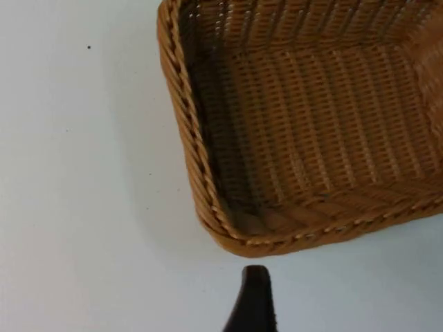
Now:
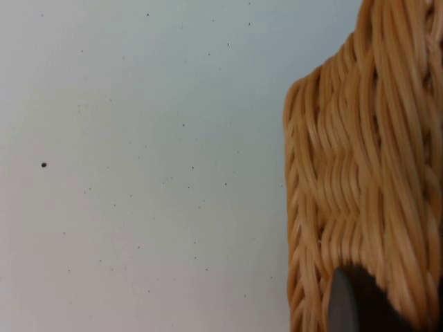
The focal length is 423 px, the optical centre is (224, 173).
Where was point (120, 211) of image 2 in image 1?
[154, 78]
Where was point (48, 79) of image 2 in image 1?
out of view
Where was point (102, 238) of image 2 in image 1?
[144, 95]
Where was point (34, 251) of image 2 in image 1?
[102, 102]
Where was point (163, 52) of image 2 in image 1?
out of view
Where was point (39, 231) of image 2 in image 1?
[103, 90]
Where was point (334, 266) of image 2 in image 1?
moved
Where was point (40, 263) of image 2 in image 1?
[106, 110]
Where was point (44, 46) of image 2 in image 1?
out of view
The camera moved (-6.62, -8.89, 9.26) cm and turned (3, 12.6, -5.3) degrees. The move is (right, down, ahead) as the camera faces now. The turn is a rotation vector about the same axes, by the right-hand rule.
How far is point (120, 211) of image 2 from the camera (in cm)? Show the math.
Same point in image 1: (154, 78)
Lens distortion: small
With the camera's turn undone = (154, 78) rotated by (-3, -12.6, 5.3) degrees = (63, 85)
Parallax in y = 85 - 211 = -126 px
Pixels from centre = 85 - 173 = -88 px
Depth = (focal length * move down - pixels from centre * move ahead) / parallax = (423 * (-8.89) - (-88) * 9.26) / (-126) = (-3760.47 - (-814.88)) / (-126) = -2945.59 / (-126) = 23.4 cm
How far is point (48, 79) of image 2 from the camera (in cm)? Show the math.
Same point in image 1: out of view, so can't triangulate
Depth: about 23.3 cm
